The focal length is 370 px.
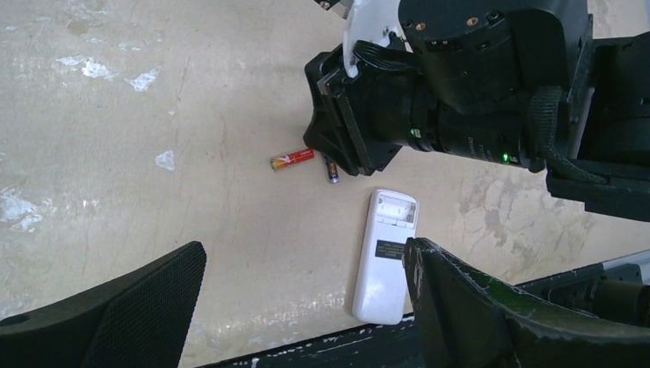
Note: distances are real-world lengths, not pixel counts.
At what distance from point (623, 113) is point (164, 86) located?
0.32 m

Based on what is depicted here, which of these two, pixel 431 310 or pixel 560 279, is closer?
pixel 431 310

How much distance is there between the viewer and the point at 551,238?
49.4 centimetres

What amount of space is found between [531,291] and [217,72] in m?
0.45

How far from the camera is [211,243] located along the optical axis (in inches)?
13.01

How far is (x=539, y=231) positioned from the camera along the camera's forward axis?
48.6cm

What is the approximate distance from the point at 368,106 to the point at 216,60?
0.17m

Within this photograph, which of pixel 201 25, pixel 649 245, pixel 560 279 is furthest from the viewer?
pixel 649 245

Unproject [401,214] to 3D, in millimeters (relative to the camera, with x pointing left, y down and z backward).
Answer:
(-80, 32, -389)

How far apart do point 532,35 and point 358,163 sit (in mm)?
171

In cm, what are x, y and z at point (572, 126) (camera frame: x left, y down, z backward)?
(-12.3, -2.9, -18.3)

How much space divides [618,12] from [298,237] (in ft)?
2.09

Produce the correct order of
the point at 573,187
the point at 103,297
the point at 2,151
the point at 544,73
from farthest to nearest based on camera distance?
the point at 2,151
the point at 573,187
the point at 544,73
the point at 103,297

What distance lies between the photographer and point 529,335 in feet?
0.21

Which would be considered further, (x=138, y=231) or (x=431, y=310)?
(x=138, y=231)

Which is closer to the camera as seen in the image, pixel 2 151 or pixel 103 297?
pixel 103 297

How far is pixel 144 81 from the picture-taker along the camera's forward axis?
31.8 centimetres

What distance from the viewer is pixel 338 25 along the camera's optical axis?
0.39 metres

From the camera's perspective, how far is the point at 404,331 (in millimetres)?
396

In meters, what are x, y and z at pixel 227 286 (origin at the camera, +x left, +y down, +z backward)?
(0.087, 0.091, -0.333)

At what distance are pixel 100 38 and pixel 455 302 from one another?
339 millimetres

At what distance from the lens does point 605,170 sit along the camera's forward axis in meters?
0.17

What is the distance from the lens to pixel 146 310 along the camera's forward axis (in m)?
0.10
